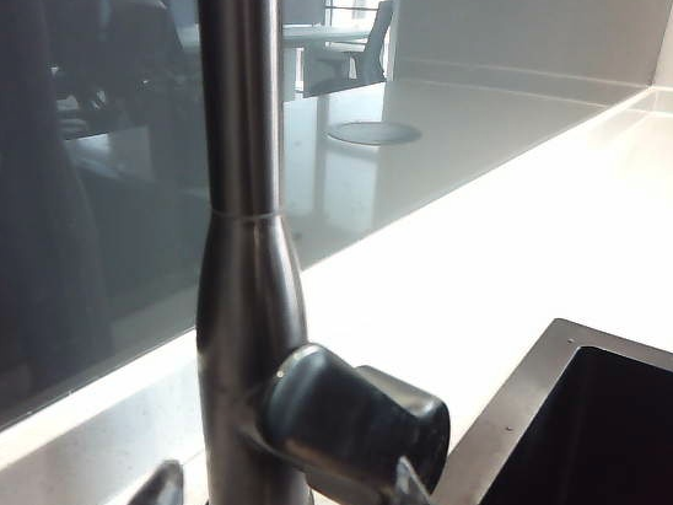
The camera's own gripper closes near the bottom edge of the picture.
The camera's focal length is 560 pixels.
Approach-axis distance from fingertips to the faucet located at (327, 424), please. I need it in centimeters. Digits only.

5.0

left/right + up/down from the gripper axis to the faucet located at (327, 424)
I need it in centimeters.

right 0.5 / down 3.7

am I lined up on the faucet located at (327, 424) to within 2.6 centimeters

nope

